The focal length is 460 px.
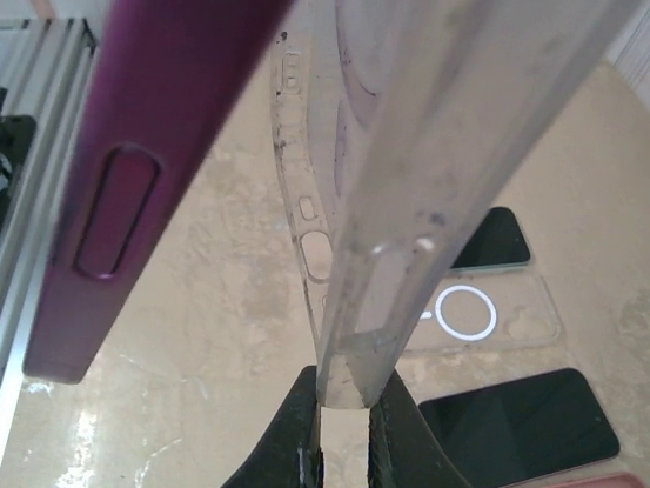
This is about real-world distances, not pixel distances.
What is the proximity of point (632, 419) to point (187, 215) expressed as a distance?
0.436 meters

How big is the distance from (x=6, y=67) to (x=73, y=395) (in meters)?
0.464

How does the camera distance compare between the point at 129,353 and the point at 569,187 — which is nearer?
the point at 129,353

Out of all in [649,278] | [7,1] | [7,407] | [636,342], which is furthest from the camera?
[7,1]

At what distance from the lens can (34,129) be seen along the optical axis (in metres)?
0.536

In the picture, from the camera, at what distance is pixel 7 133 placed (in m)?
0.520

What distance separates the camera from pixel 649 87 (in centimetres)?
57.9

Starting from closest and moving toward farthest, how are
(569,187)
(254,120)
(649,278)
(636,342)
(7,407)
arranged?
(7,407), (636,342), (649,278), (569,187), (254,120)

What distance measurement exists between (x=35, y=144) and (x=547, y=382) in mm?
575

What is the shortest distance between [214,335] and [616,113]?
1.841 ft

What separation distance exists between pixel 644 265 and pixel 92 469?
0.517m

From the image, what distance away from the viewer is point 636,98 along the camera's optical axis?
1.957 ft

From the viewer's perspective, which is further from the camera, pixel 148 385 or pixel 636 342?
pixel 636 342

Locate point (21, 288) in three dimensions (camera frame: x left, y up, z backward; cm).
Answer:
(27.3, -4.0, -42.6)

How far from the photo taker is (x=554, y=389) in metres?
0.369

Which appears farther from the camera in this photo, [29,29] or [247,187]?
[29,29]

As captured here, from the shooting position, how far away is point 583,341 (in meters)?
0.401

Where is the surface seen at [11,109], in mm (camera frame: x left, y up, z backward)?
(374, 160, -557)

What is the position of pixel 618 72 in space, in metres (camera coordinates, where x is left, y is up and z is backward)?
(-0.415, 0.242, -0.627)

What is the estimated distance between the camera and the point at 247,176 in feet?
1.648

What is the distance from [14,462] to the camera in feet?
1.128

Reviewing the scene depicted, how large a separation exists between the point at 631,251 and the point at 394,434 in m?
0.489

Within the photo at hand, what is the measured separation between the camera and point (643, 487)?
13.11 inches
